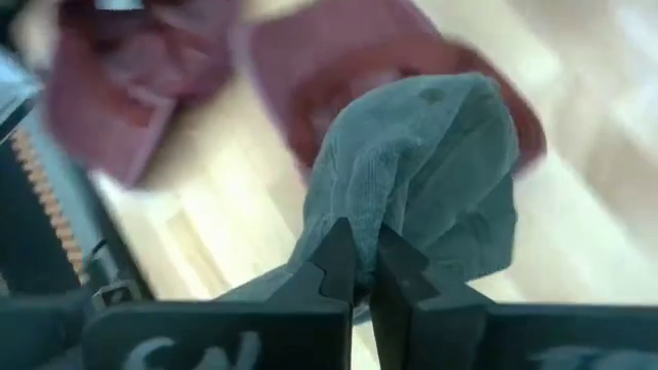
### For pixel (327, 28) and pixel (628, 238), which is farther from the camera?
pixel (327, 28)

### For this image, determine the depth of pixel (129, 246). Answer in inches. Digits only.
15.9

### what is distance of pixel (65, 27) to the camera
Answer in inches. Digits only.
14.5

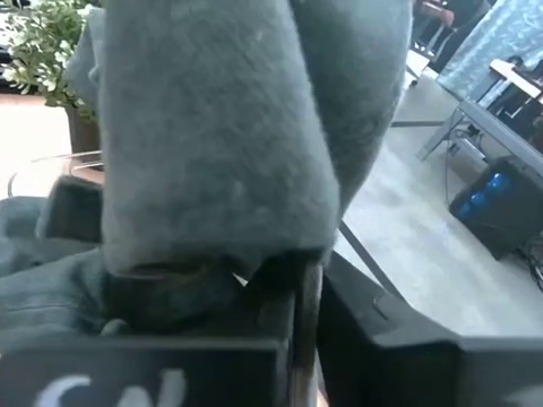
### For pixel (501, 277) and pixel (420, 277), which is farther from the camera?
pixel (501, 277)

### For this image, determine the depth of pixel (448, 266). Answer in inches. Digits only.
83.9

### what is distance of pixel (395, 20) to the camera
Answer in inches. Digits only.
3.4

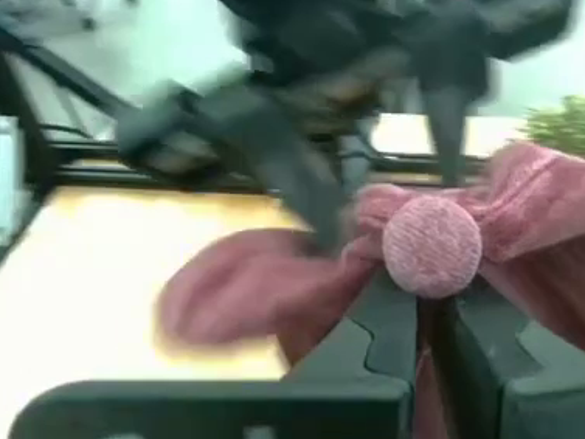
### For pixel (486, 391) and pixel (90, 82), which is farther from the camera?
pixel (90, 82)

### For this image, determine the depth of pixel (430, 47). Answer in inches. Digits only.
7.1

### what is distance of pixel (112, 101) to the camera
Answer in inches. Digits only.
24.3

